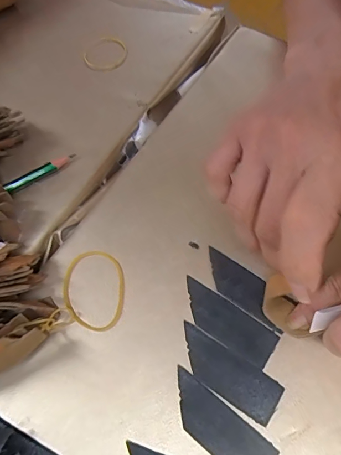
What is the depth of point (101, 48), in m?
0.339
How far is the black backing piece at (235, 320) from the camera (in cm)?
22.9
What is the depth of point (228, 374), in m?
0.213
